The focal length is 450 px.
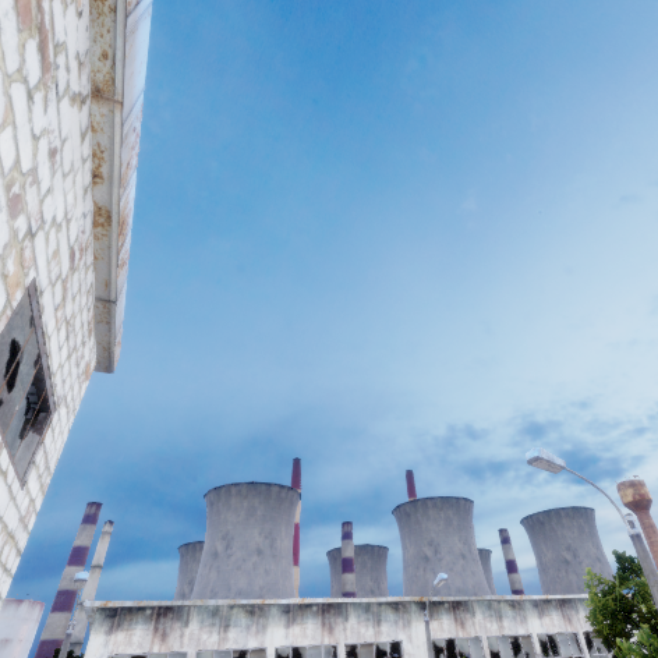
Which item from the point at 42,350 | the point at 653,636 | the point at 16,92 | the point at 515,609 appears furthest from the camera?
the point at 515,609

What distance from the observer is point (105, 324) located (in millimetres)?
7563

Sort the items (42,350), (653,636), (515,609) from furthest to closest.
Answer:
1. (515,609)
2. (653,636)
3. (42,350)

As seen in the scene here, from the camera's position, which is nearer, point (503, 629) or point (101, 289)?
point (101, 289)

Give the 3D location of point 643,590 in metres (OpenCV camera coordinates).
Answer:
(10.56, 8.56, 15.04)

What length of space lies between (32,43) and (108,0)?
3.67 feet

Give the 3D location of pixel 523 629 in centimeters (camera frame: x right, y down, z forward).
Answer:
(1334, 1988, 3139)

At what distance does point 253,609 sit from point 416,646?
33.6 ft

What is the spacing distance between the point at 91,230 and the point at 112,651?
26.0m

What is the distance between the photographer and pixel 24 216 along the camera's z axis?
3.75 metres

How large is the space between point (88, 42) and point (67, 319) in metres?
3.26

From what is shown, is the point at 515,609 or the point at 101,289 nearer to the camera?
the point at 101,289

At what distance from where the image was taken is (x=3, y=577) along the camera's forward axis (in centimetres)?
617

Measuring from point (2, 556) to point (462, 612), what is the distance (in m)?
32.0

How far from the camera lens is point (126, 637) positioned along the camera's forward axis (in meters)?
24.8

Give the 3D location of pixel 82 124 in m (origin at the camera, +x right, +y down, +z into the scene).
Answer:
(-2.42, -2.08, 4.46)

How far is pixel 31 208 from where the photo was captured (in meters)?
3.83

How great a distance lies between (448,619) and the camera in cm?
3017

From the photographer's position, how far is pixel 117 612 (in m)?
25.2

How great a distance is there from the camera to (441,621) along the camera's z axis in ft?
98.4

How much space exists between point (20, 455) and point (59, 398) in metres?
0.78

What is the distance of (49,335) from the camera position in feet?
17.4

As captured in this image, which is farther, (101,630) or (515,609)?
(515,609)
